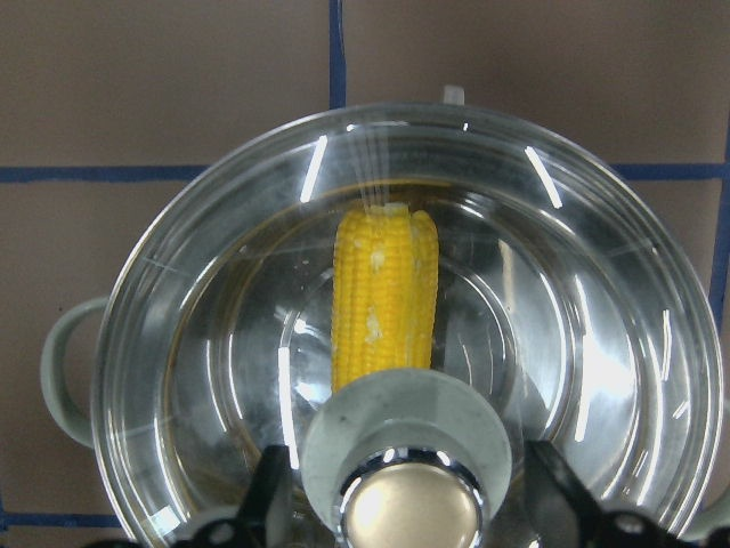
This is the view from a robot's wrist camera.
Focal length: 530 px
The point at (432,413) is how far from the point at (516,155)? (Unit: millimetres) 104 millimetres
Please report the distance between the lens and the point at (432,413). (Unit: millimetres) 171 millimetres
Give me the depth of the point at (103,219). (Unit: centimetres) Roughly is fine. 34 centimetres
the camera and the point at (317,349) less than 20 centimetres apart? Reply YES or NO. NO
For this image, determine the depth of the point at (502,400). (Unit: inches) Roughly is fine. 12 inches
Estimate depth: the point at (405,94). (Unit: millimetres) 320 millimetres
